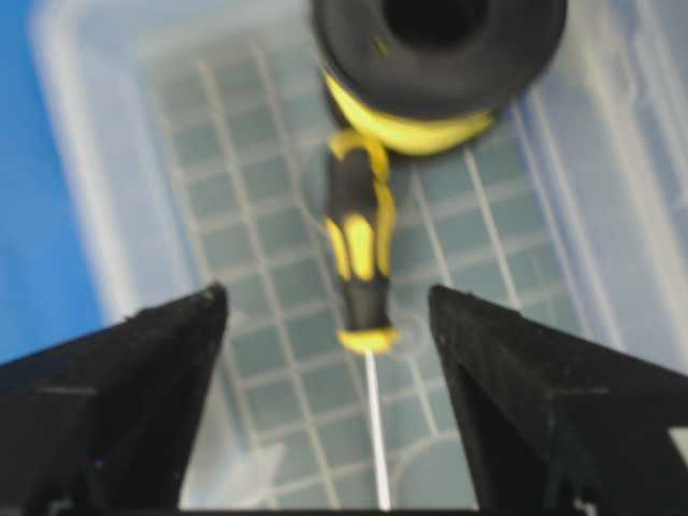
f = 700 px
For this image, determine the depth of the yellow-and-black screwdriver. 11.3 in.
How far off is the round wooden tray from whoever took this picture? Not visible.
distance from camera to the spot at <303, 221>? 12.3 in.
